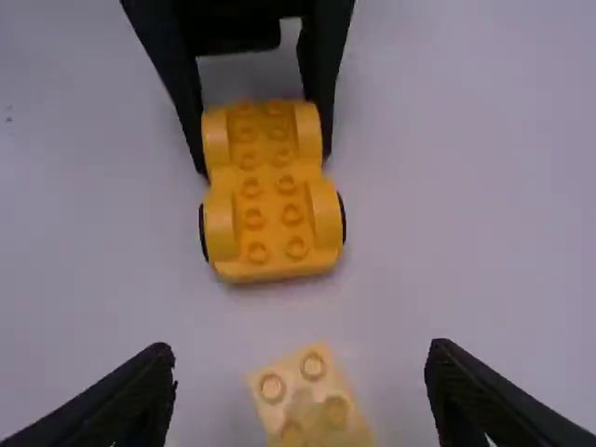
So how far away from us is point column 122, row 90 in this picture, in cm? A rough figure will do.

23 centimeters or so.

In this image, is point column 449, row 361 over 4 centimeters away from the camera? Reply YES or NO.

YES.

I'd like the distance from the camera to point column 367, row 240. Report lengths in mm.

About 181 millimeters from the camera.

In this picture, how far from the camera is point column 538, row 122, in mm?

Estimated at 219 millimeters.

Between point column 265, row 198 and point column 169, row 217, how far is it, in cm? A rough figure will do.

It's about 6 centimeters.

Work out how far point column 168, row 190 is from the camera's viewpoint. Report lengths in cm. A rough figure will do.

20 centimeters from the camera.

